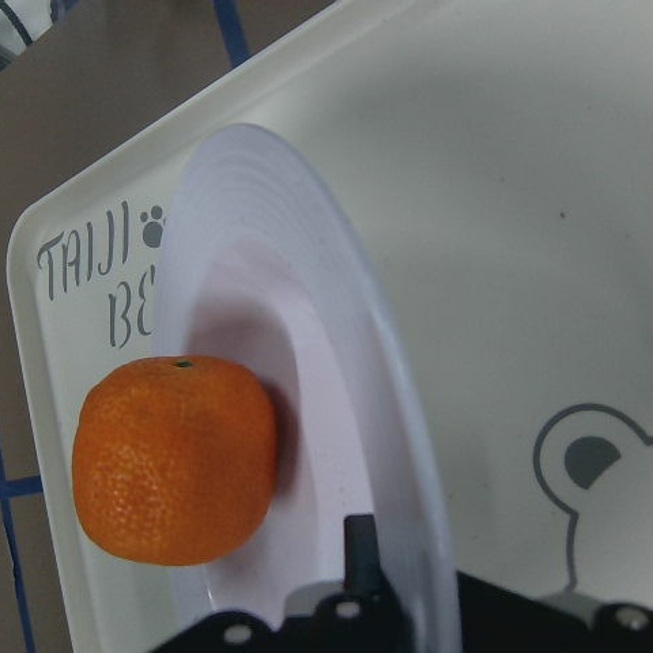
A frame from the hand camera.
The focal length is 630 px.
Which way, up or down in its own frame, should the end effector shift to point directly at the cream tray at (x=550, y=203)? up
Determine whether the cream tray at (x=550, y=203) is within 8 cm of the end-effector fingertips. no
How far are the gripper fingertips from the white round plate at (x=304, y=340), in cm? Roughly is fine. 7 cm
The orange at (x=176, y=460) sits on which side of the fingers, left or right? left
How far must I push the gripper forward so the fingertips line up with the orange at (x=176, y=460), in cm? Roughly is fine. 3 cm
